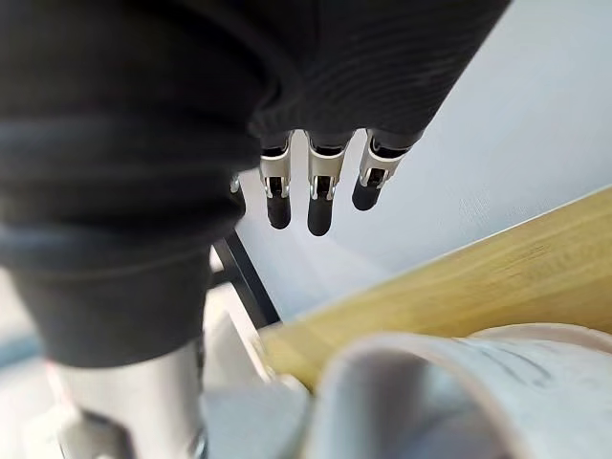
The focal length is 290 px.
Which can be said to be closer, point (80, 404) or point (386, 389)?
point (80, 404)

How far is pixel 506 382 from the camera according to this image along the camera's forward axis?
94mm

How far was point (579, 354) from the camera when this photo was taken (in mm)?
114

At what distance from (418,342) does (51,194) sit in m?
0.134

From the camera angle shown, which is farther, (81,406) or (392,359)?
(392,359)

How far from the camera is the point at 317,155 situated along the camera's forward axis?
12.5cm

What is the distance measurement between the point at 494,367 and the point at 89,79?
13.3 cm

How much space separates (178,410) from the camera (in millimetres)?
65

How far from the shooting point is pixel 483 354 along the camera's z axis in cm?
10.9

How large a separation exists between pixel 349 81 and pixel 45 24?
0.050 m

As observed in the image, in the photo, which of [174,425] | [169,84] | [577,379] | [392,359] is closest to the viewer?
[169,84]

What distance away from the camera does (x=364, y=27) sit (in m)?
0.047

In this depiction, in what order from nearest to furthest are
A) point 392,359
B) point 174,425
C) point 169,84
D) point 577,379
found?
1. point 169,84
2. point 174,425
3. point 577,379
4. point 392,359

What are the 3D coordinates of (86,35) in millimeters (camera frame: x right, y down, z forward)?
(-25, -25, 34)

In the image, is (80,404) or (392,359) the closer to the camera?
(80,404)

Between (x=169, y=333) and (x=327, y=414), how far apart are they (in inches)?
4.23

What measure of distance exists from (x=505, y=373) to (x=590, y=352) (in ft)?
0.178

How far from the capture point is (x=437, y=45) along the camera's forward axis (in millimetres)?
52

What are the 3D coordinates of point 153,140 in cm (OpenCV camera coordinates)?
(-2.1, -1.5, 4.3)

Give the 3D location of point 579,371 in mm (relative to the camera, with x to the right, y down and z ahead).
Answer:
(103, 48, 103)

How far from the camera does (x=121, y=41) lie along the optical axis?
3.6 cm

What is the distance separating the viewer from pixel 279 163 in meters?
0.129

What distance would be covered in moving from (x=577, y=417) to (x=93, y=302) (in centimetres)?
13.2
